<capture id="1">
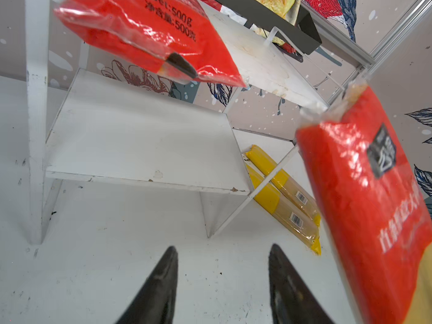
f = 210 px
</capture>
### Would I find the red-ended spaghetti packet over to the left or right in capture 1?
Right.

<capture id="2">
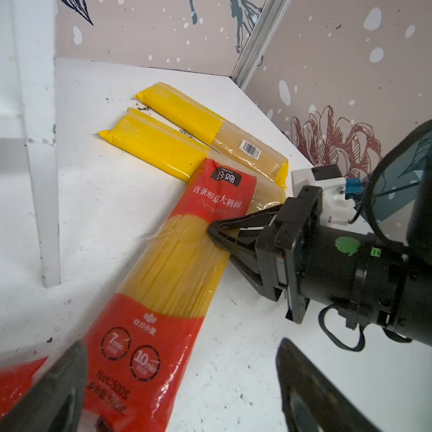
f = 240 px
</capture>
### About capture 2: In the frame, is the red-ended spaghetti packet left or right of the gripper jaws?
Left.

